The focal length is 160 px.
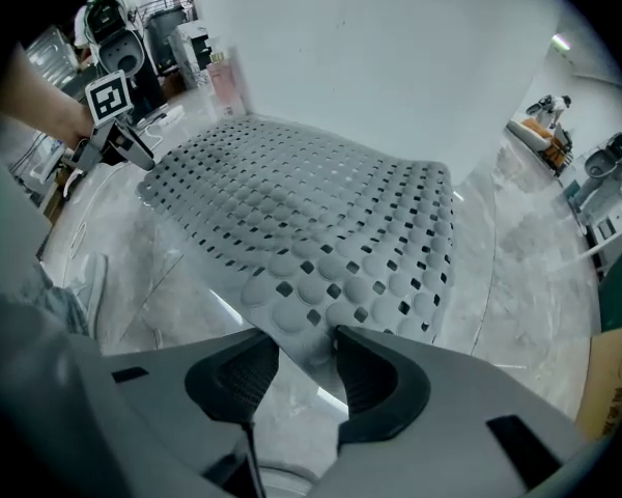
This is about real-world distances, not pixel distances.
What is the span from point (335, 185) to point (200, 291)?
238mm

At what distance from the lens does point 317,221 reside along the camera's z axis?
0.629ft

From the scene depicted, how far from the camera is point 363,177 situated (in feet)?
0.777

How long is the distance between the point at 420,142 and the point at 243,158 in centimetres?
32.6

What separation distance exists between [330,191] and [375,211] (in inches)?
2.81

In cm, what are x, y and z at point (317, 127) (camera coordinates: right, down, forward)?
(1.6, -28.5, 31.2)

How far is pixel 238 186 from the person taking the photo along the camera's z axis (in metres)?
0.208

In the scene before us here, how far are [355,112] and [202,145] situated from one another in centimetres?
34.4

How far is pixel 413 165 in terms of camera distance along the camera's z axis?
0.234 metres

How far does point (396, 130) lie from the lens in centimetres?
22.2

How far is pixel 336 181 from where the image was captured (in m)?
0.232

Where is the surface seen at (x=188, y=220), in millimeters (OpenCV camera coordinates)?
(-161, -37, 173)

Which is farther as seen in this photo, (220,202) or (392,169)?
(392,169)

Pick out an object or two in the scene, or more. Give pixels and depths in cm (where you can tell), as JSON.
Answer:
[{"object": "grey perforated bath mat", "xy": [314, 216], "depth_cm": 19.7}, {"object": "marble floor", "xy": [521, 253]}, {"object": "white wall", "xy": [397, 77]}]

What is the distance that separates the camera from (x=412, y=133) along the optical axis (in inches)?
8.22

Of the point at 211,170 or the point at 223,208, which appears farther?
the point at 211,170

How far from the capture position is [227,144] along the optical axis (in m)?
0.287

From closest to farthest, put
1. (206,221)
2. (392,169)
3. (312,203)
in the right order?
(206,221) → (312,203) → (392,169)
